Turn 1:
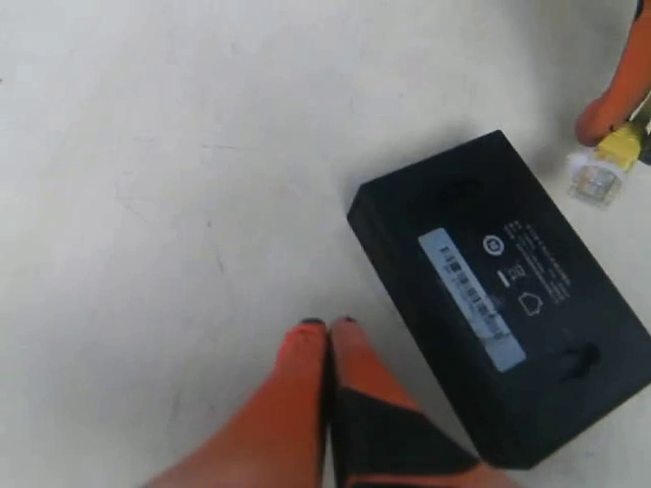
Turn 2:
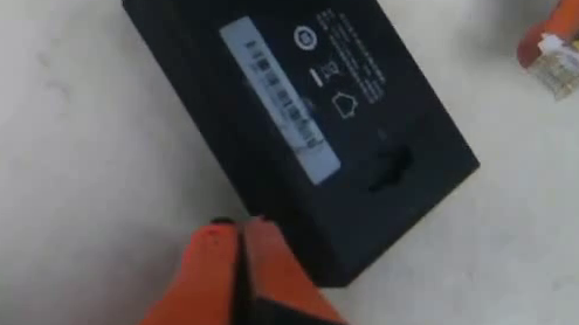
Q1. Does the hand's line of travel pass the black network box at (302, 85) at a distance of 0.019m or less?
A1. No.

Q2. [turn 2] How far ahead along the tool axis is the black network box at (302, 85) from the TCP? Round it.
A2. 0.02m.

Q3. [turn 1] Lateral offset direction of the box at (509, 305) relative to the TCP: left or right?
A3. Right.

